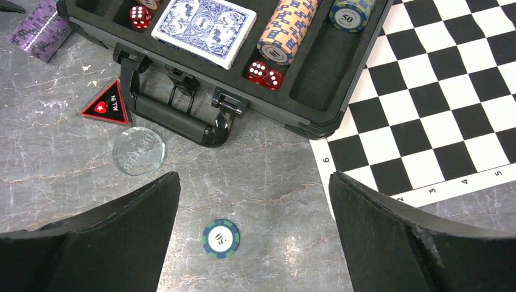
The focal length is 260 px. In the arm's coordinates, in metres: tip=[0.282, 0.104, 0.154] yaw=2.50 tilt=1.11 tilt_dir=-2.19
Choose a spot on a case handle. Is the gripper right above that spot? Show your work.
Case handle: pixel (209, 135)
Spot straight below the gripper: (260, 191)
Offset right in the picture ≈ -0.054 m
Offset up in the picture ≈ 0.058 m
Picture right, in the arm's axes = (cos(yaw), sin(yaw)) = (cos(2.50), sin(2.50)) = (-0.801, 0.598)
Picture up, in the arm's axes = (-sin(yaw), cos(yaw)) = (-0.598, -0.801)
Move = offset right × picture right + offset up × picture up = -0.054 × (-0.801, 0.598) + 0.058 × (-0.598, -0.801) = (0.009, -0.079) m
New position = tip + move = (0.282, 0.104) + (0.009, -0.079) = (0.291, 0.025) m
Distance to move = √(0.009² + (-0.079)²) = 0.080 m
Lined up (within 0.02 m)? 0.080 ≥ 0.02, so no
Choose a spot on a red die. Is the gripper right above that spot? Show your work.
Red die: pixel (140, 16)
Spot straight below the gripper: (260, 191)
Offset right in the picture ≈ -0.130 m
Offset up in the picture ≈ 0.185 m
Picture right, in the arm's axes = (cos(yaw), sin(yaw)) = (cos(2.50), sin(2.50)) = (-0.801, 0.598)
Picture up, in the arm's axes = (-sin(yaw), cos(yaw)) = (-0.598, -0.801)
Move = offset right × picture right + offset up × picture up = -0.130 × (-0.801, 0.598) + 0.185 × (-0.598, -0.801) = (-0.006, -0.226) m
New position = tip + move = (0.282, 0.104) + (-0.006, -0.226) = (0.276, -0.122) m
Distance to move = √((-0.006)² + (-0.226)²) = 0.226 m
Lined up (within 0.02 m)? 0.226 ≥ 0.02, so no
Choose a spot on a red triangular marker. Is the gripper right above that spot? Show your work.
Red triangular marker: pixel (104, 109)
Spot straight below the gripper: (260, 191)
Offset right in the picture ≈ -0.183 m
Offset up in the picture ≈ 0.095 m
Picture right, in the arm's axes = (cos(yaw), sin(yaw)) = (cos(2.50), sin(2.50)) = (-0.801, 0.598)
Picture up, in the arm's axes = (-sin(yaw), cos(yaw)) = (-0.598, -0.801)
Move = offset right × picture right + offset up × picture up = -0.183 × (-0.801, 0.598) + 0.095 × (-0.598, -0.801) = (0.090, -0.186) m
New position = tip + move = (0.282, 0.104) + (0.090, -0.186) = (0.372, -0.082) m
Distance to move = √(0.090² + (-0.186)²) = 0.207 m
Lined up (within 0.02 m)? 0.207 ≥ 0.02, so no
